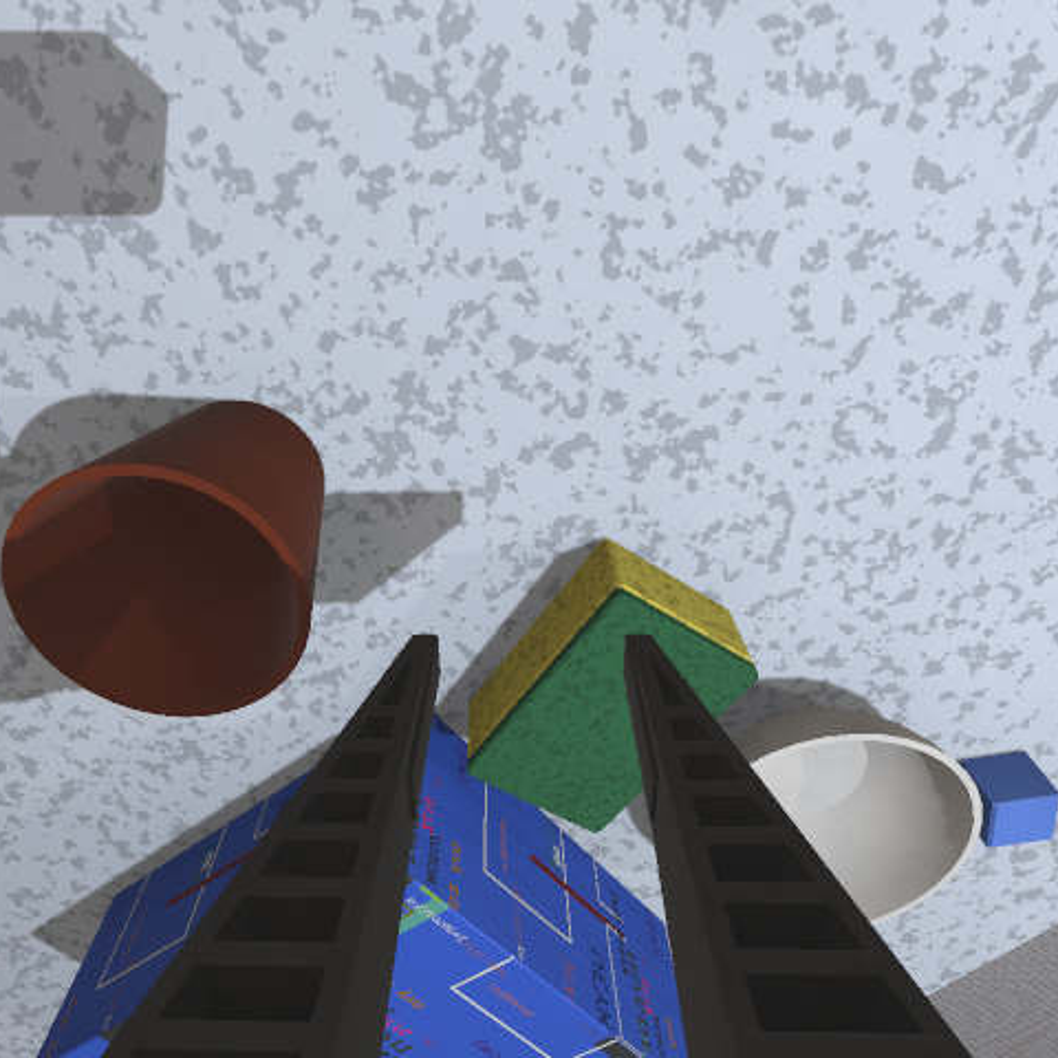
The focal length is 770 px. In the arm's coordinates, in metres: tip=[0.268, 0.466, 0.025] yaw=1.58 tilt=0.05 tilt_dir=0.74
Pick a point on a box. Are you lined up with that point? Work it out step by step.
Box: at (468, 944)
Where the gripper would land: (519, 463)
Gap right in the image ≈ -0.020 m
Gap up in the image ≈ -0.139 m
Image right, in the arm's axes = (cos(yaw), sin(yaw)) = (cos(1.58), sin(1.58)) = (-0.009, 1.000)
Image up, in the arm's axes = (-sin(yaw), cos(yaw)) = (-1.000, -0.009)
Move = gap right * image right + gap up * image up = -0.020 * (-0.009, 1.000) + (-0.139) * (-1.000, -0.009) = (0.139, -0.019) m
Target = tip + move = (0.268, 0.466) + (0.139, -0.019) = (0.407, 0.447) m
Distance to move = sqrt(0.139^2 + (-0.019)^2) = 0.140 m
Lined up (within 0.02 m)? 0.140 >= 0.02, so no
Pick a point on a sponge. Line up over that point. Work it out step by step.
Sponge: at (576, 691)
Where the gripper would land: (519, 463)
Gap right in the image ≈ 0.017 m
Gap up in the image ≈ -0.065 m
Image right, in the arm's axes = (cos(yaw), sin(yaw)) = (cos(1.58), sin(1.58)) = (-0.009, 1.000)
Image up, in the arm's axes = (-sin(yaw), cos(yaw)) = (-1.000, -0.009)
Move = gap right * image right + gap up * image up = 0.017 * (-0.009, 1.000) + (-0.065) * (-1.000, -0.009) = (0.065, 0.018) m
Target = tip + move = (0.268, 0.466) + (0.065, 0.018) = (0.333, 0.484) m
Distance to move = sqrt(0.065^2 + 0.018^2) = 0.067 m
Lined up before moving (within 0.02 m)? 0.067 >= 0.02, so no
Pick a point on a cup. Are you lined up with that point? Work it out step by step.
Cup: at (175, 563)
Where the gripper would land: (519, 463)
Gap right in the image ≈ -0.110 m
Gap up in the image ≈ -0.020 m
Image right, in the arm's axes = (cos(yaw), sin(yaw)) = (cos(1.58), sin(1.58)) = (-0.009, 1.000)
Image up, in the arm's axes = (-sin(yaw), cos(yaw)) = (-1.000, -0.009)
Move = gap right * image right + gap up * image up = -0.110 * (-0.009, 1.000) + (-0.020) * (-1.000, -0.009) = (0.021, -0.110) m
Target = tip + move = (0.268, 0.466) + (0.021, -0.110) = (0.289, 0.356) m
Distance to move = sqrt(0.021^2 + (-0.110)^2) = 0.112 m
Lined up (within 0.02 m)? 0.112 >= 0.02, so no
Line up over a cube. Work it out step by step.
Cube: at (1012, 799)
Where the gripper would land: (519, 463)
Gap right in the image ≈ 0.192 m
Gap up in the image ≈ -0.137 m
Image right, in the arm's axes = (cos(yaw), sin(yaw)) = (cos(1.58), sin(1.58)) = (-0.009, 1.000)
Image up, in the arm's axes = (-sin(yaw), cos(yaw)) = (-1.000, -0.009)
Move = gap right * image right + gap up * image up = 0.192 * (-0.009, 1.000) + (-0.137) * (-1.000, -0.009) = (0.135, 0.193) m
Target = tip + move = (0.268, 0.466) + (0.135, 0.193) = (0.403, 0.659) m
Distance to move = sqrt(0.135^2 + 0.193^2) = 0.236 m
Lined up before moving (within 0.02 m)? 0.236 >= 0.02, so no
